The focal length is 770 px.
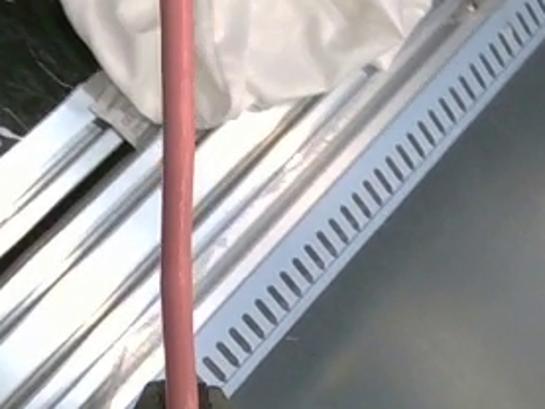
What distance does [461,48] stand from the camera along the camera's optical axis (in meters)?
0.50

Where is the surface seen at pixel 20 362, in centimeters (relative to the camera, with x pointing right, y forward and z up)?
(-12.0, 35.2, -7.5)

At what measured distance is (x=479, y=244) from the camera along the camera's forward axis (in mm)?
504

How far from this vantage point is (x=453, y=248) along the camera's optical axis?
1.617 feet

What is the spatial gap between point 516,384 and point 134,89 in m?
0.32

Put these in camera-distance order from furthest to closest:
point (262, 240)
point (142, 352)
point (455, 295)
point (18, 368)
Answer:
point (455, 295)
point (262, 240)
point (142, 352)
point (18, 368)

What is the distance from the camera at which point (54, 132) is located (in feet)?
1.21

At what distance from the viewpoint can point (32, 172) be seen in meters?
0.36

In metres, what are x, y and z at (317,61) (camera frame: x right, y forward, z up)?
(0.023, 0.431, 0.076)

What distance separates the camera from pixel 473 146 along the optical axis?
0.51 m

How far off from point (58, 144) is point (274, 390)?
17.7 centimetres

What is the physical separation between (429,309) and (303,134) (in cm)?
13.7

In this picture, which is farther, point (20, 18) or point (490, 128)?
point (490, 128)

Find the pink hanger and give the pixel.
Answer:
[178, 118]

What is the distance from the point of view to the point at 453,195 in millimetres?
495

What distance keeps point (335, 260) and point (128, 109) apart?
0.480 ft

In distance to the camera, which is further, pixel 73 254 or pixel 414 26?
pixel 414 26

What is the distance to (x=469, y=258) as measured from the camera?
49.9 centimetres
